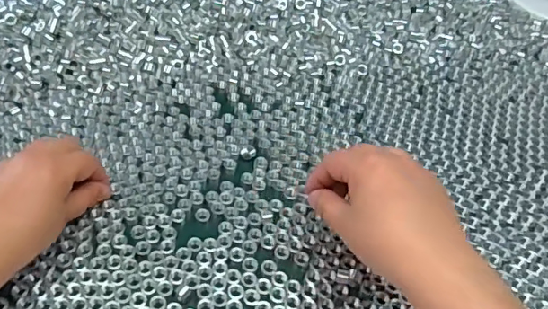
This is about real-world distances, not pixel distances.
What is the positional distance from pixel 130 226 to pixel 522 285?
30.8cm

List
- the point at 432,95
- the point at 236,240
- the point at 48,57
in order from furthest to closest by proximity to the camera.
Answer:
the point at 432,95 > the point at 48,57 > the point at 236,240

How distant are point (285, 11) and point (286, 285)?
318 mm

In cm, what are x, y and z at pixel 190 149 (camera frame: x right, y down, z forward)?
(-7.7, -0.5, 46.7)

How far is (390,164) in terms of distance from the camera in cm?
34.0

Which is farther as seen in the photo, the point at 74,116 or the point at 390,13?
the point at 390,13

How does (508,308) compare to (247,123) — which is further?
(247,123)

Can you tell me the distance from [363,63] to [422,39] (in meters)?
0.088

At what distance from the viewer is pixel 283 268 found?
0.402 m

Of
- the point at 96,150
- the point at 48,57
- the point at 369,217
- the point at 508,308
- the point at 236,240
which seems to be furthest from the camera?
the point at 48,57

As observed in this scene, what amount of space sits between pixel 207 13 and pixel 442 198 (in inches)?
13.41

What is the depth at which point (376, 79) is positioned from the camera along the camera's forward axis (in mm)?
556

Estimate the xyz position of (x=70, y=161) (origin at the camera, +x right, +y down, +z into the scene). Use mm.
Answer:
(-151, 5, 368)

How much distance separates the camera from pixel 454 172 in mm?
485

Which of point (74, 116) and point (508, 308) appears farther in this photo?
point (74, 116)

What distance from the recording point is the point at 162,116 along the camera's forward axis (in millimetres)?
490

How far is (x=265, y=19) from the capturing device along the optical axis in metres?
0.572

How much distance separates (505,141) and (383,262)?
267 mm

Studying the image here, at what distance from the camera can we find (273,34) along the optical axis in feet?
1.861

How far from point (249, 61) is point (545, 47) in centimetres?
34.9

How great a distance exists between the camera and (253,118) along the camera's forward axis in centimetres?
50.0

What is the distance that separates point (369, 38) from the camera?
0.588m

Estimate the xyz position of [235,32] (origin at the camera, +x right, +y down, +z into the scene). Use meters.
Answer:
(-0.043, -0.137, 0.561)
